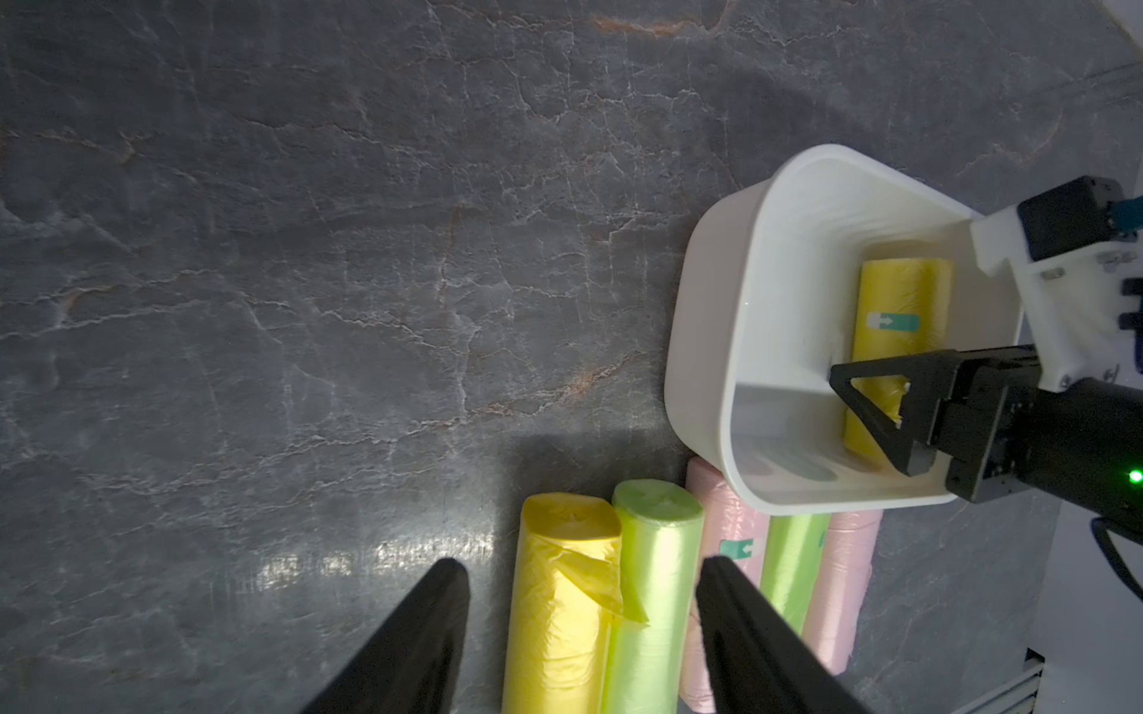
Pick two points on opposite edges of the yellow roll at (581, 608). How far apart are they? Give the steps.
Physical span: about 5.1 cm
Edge pixels: (512, 601), (621, 612)
Span in the image = sqrt((621 - 512)^2 + (612 - 601)^2) = 110 px
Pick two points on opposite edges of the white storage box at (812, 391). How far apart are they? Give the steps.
Physical span: about 17.1 cm
Edge pixels: (767, 512), (897, 171)
Span in the image = sqrt((897 - 767)^2 + (512 - 171)^2) = 365 px
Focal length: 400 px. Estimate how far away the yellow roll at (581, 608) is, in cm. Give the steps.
Distance = focal length * physical span / span in the image = 400 * 5.1 / 110 = 18.5 cm
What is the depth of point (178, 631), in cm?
16.2
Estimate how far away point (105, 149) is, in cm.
13.6
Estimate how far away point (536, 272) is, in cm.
20.0
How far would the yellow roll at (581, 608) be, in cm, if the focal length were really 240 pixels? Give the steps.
Distance = focal length * physical span / span in the image = 240 * 5.1 / 110 = 11.1 cm
